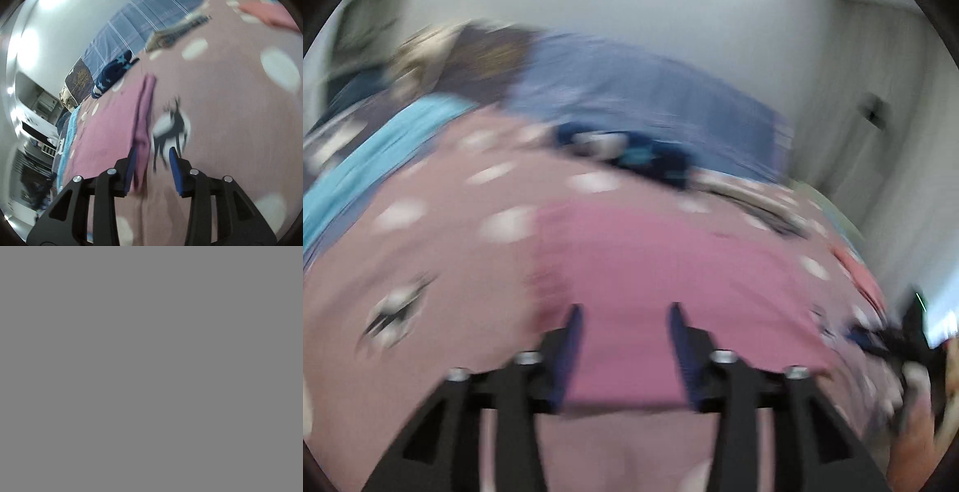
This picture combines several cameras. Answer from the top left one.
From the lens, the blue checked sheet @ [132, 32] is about 80.7 cm away.
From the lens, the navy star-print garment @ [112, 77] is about 45.8 cm away.
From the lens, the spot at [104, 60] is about 100.7 cm away.
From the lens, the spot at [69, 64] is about 115.3 cm away.
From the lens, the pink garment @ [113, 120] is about 30.3 cm away.
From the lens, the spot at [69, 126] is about 84.2 cm away.
